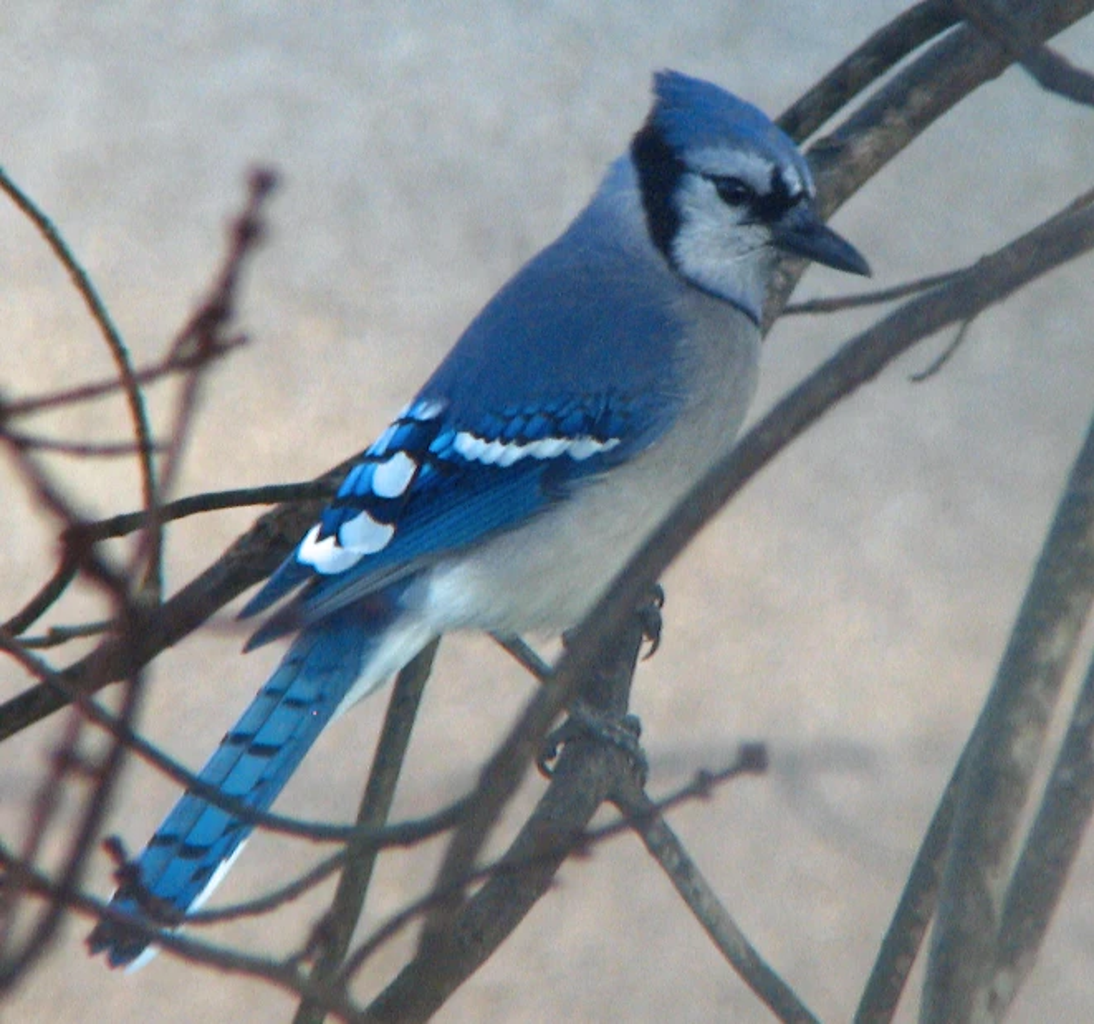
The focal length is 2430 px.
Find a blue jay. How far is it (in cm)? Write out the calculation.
Position in the image: (518, 455)
Edge pixels: (101, 945), (790, 144)
Size in the image = √((790 − 101)² + (945 − 144)²) = 1057 px
Actual size ≈ 25.0 cm
Depth = focal length × actual size / size in the image = 2430 × 25.0 / 1057 = 57.5 cm
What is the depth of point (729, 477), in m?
0.357
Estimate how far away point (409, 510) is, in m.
0.555
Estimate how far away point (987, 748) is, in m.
0.443
